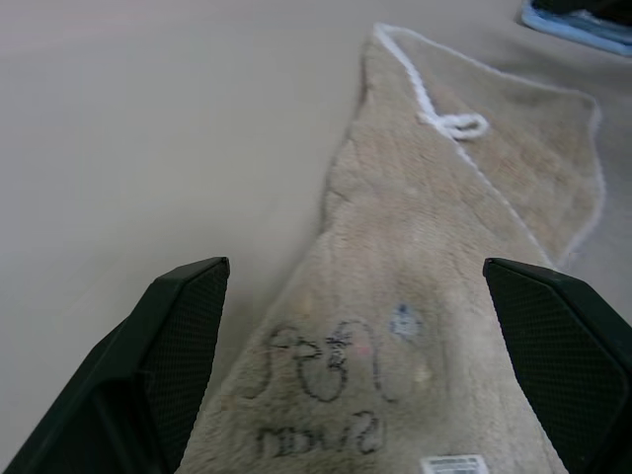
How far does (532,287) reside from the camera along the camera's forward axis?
82 mm

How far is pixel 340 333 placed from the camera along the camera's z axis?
0.133 meters

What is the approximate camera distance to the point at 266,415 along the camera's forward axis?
0.114 metres

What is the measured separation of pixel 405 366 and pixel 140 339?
0.306 ft

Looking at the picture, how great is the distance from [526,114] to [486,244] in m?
0.152

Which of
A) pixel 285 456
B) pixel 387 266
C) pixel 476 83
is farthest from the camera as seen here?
pixel 476 83

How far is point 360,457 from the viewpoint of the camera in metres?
0.113

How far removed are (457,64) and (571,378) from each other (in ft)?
0.969

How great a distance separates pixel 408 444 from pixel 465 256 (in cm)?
7.6

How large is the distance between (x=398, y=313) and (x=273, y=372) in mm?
49

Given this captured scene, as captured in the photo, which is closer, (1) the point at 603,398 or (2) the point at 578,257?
(1) the point at 603,398

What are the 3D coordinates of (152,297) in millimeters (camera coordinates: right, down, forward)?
(-31, 11, 72)

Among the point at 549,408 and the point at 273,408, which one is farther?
the point at 273,408

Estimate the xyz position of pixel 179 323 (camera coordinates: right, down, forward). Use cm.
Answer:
(-2.5, 1.5, 7.1)

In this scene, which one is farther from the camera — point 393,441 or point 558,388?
point 393,441

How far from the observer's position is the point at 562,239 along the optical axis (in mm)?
194

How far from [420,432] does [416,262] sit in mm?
60

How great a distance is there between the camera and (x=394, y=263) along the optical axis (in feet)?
0.496

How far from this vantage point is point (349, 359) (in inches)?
5.05

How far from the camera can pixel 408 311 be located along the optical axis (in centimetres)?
14.1

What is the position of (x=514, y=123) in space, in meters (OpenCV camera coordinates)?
(0.130, -0.076, 0.254)

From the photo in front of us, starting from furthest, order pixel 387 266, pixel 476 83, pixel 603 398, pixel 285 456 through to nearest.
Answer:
pixel 476 83 > pixel 387 266 > pixel 285 456 > pixel 603 398

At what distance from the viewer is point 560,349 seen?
0.072 metres
